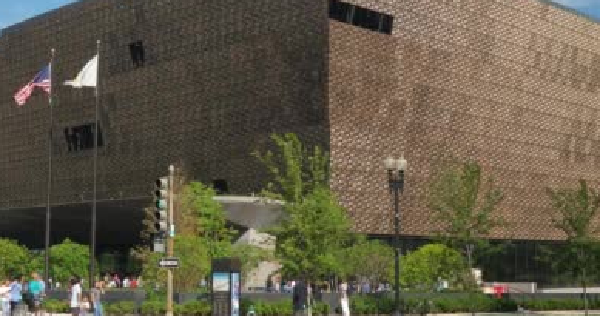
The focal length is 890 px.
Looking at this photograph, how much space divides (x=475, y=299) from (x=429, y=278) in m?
3.00

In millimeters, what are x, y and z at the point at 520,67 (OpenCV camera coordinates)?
(18200, -7519, 73478)

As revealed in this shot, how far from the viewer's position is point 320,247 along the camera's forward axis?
132ft

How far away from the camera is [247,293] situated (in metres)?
42.9

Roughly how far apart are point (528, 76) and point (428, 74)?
44.3 feet

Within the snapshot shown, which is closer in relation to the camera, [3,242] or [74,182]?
[3,242]

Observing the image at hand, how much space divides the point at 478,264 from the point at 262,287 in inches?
833

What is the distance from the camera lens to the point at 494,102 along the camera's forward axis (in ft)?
233

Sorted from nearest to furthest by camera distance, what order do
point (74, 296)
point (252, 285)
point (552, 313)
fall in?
point (74, 296)
point (552, 313)
point (252, 285)

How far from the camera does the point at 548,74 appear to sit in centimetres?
7650

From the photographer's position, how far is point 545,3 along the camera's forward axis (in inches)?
2968

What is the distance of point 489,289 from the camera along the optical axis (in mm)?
64737

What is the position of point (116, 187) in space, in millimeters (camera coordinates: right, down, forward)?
(-15359, 2451, 74034)

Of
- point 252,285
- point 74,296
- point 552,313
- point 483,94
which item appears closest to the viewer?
point 74,296

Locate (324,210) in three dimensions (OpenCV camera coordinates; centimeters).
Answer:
(111, 237, 4021)

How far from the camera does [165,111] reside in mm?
69150

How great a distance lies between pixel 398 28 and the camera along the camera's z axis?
62.8m

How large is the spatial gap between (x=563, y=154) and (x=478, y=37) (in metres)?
16.5

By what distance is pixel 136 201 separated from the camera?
6063 cm

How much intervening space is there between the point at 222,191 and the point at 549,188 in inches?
1111

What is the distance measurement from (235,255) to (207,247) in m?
1.56

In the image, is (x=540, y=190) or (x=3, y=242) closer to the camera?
(x=3, y=242)

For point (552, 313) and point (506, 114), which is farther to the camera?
point (506, 114)
